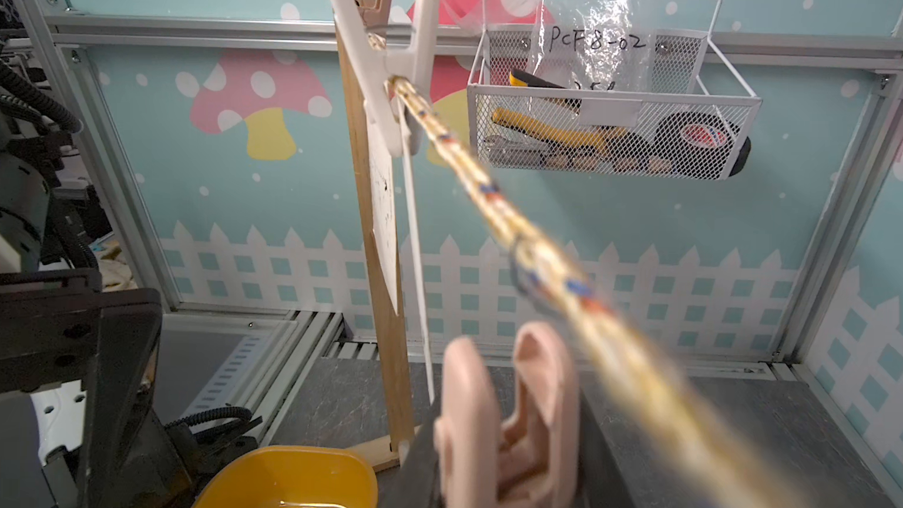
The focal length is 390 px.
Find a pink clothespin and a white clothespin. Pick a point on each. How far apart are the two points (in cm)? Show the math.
Pink clothespin: at (510, 464), depth ~ 6.8 cm
White clothespin: at (409, 62), depth ~ 11.5 cm
Gap across the image ~ 8.5 cm
Depth gap = 11.5 - 6.8 = 4.7 cm
Distance = sqrt(gap across the image**2 + depth gap**2) = sqrt(8.5**2 + 4.7**2) = 9.7 cm
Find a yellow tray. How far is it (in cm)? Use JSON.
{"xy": [287, 505], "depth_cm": 40.6}
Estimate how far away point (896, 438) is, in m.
0.474
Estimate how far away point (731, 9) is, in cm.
45.5
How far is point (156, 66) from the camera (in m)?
0.504
